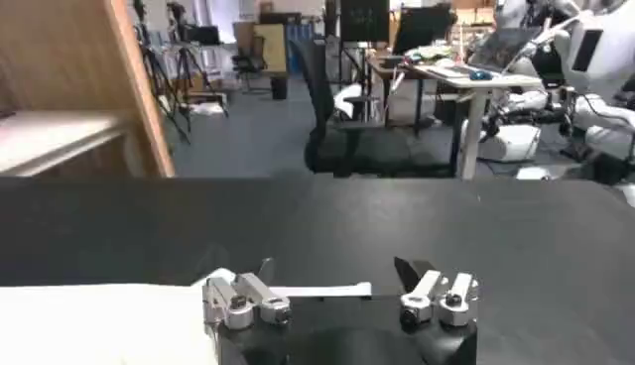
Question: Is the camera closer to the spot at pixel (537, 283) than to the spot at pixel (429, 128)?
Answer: Yes

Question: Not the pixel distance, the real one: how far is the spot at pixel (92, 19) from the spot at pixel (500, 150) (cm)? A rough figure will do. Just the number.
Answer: 262

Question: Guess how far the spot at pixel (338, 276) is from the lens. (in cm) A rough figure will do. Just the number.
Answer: 34

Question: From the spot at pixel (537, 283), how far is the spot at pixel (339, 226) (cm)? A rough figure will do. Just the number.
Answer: 22

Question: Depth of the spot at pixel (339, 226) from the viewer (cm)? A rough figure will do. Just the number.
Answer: 43

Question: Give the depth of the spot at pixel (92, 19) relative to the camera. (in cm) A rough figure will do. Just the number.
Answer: 119

